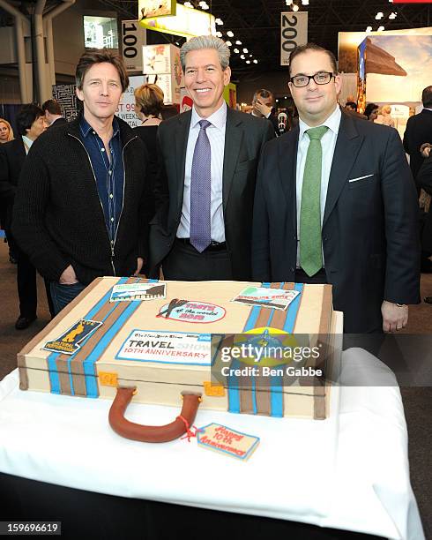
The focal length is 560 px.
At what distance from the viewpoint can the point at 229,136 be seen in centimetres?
220

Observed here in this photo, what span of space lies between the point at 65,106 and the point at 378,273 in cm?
642

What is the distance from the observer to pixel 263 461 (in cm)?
85

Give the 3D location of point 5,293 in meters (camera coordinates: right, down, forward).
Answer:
(-1.94, 0.22, 5.14)

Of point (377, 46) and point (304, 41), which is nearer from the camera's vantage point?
point (377, 46)

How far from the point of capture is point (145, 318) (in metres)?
1.14

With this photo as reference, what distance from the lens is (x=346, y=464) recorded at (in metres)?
0.84

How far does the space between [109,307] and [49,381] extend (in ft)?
0.76

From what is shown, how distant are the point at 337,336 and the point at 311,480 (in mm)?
417

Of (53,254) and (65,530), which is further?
(53,254)

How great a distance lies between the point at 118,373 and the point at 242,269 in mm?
1305

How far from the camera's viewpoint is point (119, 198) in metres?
2.00

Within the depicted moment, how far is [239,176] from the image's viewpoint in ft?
7.13

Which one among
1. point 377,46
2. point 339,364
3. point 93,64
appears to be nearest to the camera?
point 339,364

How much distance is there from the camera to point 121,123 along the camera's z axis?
6.80 feet

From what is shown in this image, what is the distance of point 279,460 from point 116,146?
1.46 meters

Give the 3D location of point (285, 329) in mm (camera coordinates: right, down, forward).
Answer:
(132, 114, 1066)

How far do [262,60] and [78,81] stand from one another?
32.2 metres

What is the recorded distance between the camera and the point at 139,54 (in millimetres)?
11008

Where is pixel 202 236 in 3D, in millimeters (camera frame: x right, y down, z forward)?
(-54, -130, 2191)

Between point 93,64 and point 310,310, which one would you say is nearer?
point 310,310

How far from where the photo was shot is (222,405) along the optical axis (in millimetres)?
968

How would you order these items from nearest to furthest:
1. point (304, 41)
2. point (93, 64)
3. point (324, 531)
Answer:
1. point (324, 531)
2. point (93, 64)
3. point (304, 41)
